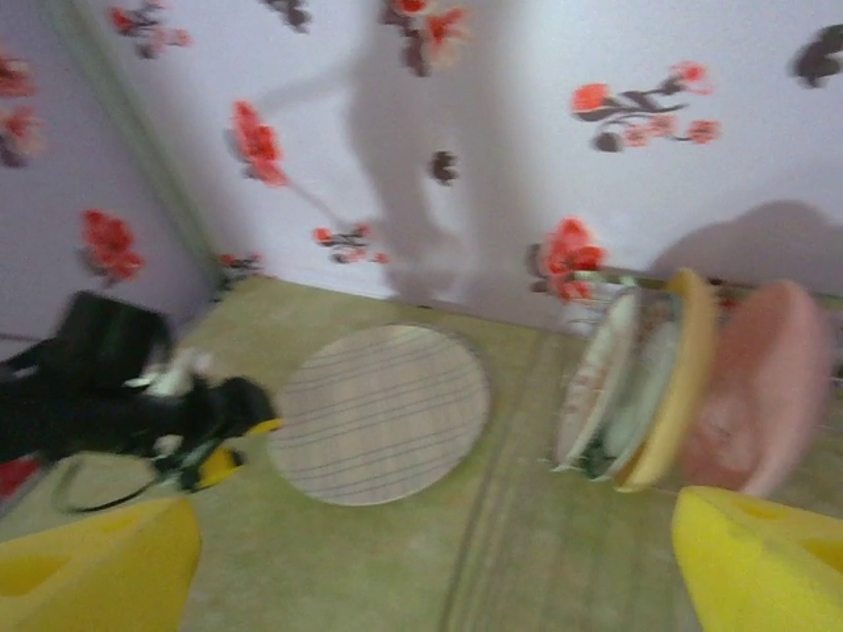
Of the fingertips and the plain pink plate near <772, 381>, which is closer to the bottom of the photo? The fingertips.
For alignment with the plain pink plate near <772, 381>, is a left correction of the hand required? No.
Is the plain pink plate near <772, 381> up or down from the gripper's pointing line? down
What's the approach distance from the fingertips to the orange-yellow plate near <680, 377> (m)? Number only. 0.233
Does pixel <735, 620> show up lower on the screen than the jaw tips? Yes.
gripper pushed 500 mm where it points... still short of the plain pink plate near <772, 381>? No.
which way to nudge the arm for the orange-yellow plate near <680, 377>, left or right right
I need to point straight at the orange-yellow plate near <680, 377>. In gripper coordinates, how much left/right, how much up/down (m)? 0.174 to the right, 0.113 down
